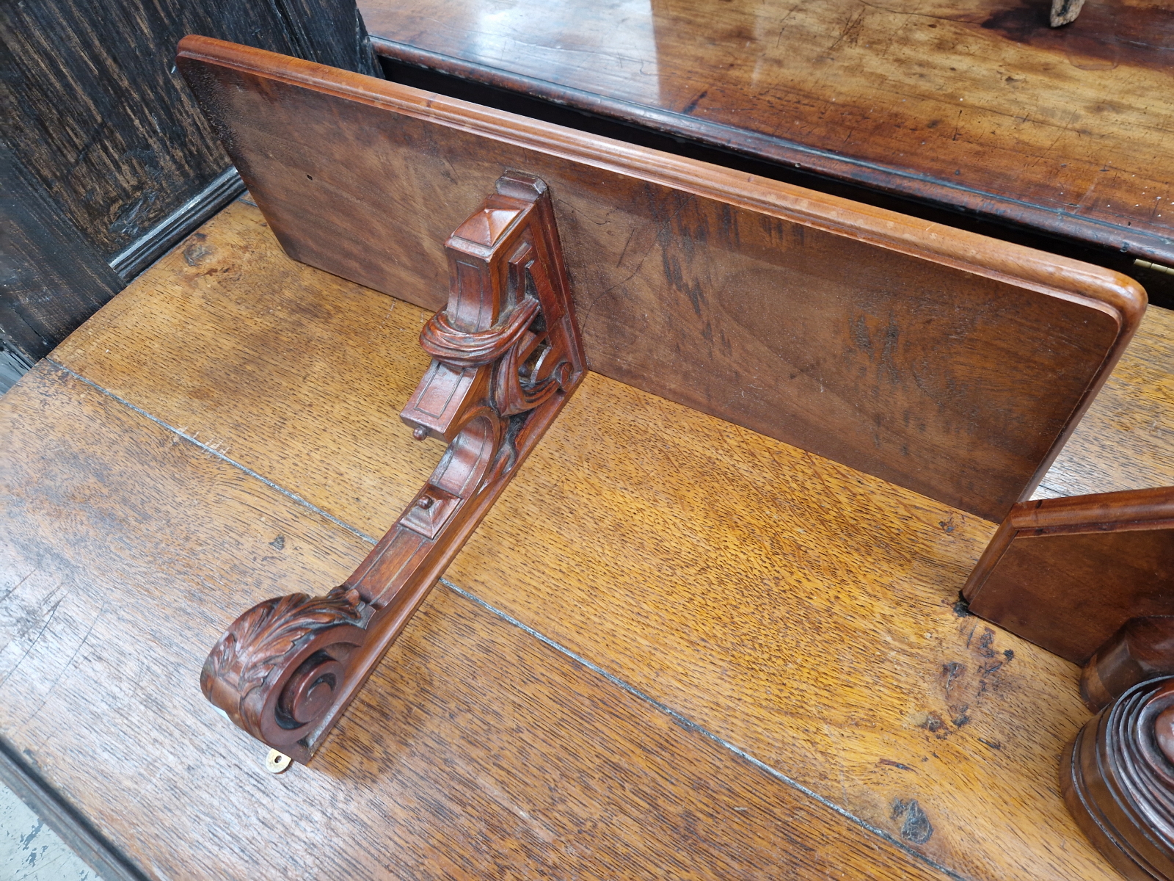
Is the point at (916,123) or is the wooden plank at (701,277) the farther one from the camera?

The point at (916,123)

Is the point at (1134,21) or is the point at (930,338) the farther one from the camera?

The point at (1134,21)

How far into the scene is the point at (8,211), counting from the camera? (Unit: millimeters)

842 millimeters

